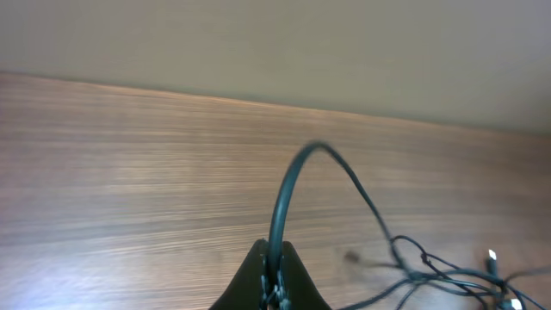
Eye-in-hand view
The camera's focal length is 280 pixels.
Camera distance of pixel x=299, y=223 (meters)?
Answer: It's roughly 0.412 meters from the lens.
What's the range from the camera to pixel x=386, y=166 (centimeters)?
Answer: About 52.9 centimeters from the camera.
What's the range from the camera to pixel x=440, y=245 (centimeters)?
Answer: The depth is 45.7 centimeters.
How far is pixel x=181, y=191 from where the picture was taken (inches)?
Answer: Estimated at 15.4 inches.
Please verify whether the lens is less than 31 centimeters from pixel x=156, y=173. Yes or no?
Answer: no
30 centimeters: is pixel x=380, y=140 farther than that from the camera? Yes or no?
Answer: yes
